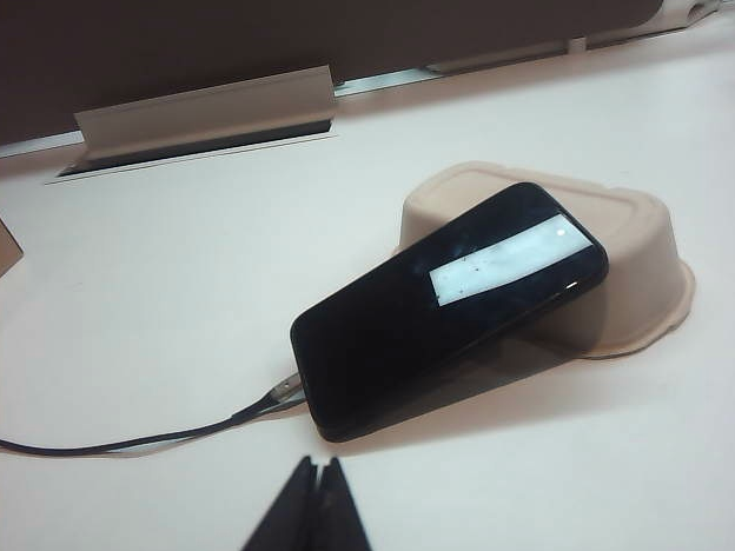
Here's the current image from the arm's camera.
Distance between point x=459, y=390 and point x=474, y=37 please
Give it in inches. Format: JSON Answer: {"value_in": 22.0}
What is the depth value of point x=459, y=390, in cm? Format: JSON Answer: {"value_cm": 27.6}
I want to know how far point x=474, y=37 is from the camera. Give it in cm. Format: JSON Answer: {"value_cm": 68.9}
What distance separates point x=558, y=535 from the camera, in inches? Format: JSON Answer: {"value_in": 8.1}
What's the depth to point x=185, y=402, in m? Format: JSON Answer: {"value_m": 0.311}
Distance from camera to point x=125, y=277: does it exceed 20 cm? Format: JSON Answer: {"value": true}
